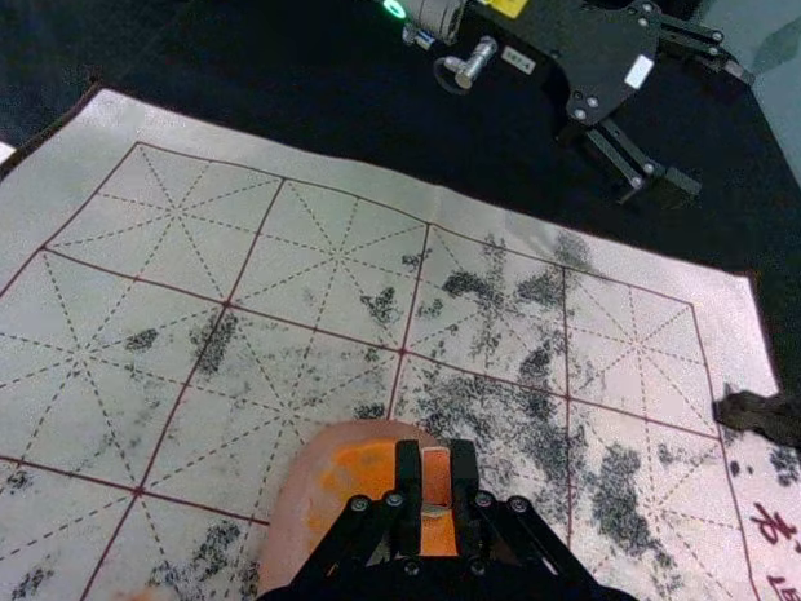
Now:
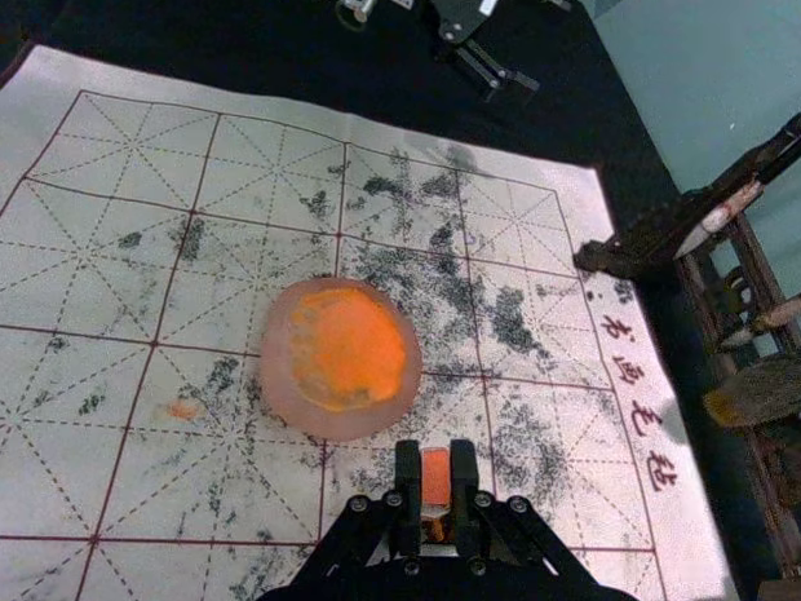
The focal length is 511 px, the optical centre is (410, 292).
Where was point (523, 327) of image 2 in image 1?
[637, 512]
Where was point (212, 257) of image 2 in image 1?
[237, 372]
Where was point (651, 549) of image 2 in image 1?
out of view
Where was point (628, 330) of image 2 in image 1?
[792, 531]
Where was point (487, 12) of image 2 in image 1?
[636, 84]
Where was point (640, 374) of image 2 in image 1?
out of view
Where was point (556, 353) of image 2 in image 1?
[682, 560]
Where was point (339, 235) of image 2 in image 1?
[402, 352]
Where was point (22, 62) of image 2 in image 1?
[83, 107]
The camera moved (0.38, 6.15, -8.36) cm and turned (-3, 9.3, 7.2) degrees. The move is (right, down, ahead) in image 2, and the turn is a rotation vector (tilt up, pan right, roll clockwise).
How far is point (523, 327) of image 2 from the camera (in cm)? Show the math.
Match in image 1: (637, 512)
Lens distortion: small
With the camera's turn undone = (637, 512) rotated by (3, -9.3, -7.2) degrees = (562, 447)
Disparity in y = 447 - 327 = 120 px
Pixels from centre = 447 - 292 = 155 px
Depth = (focal length * move down - pixels from centre * move ahead) / disparity = (511 * 6.15 - 155 * (-8.36)) / 120 = (3142.65 - (-1295.8)) / 120 = 4438.45 / 120 = 37.0 cm
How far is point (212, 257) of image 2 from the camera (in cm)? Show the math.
Match in image 1: (237, 372)
Lens distortion: small
With the camera's turn undone = (237, 372) rotated by (3, -9.3, -7.2) degrees = (151, 377)
Disparity in y = 377 - 257 = 120 px
Pixels from centre = 377 - 292 = 85 px
Depth = (focal length * move down - pixels from centre * move ahead) / disparity = (511 * 6.15 - 85 * (-8.36)) / 120 = (3142.65 - (-710.6)) / 120 = 3853.25 / 120 = 32.1 cm
